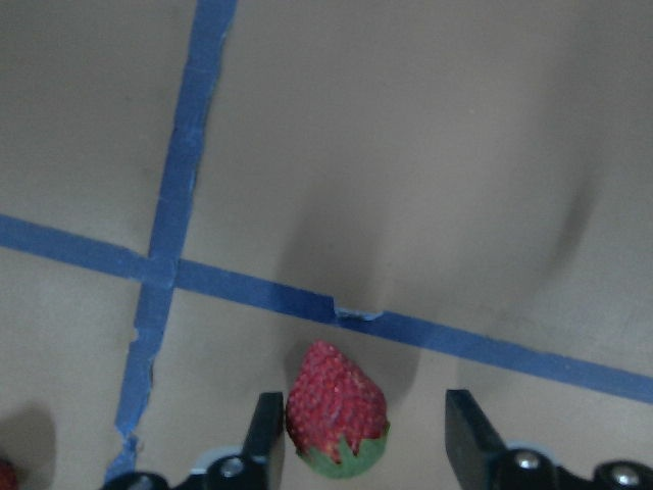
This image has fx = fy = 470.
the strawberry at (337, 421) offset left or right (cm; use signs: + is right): -0.9
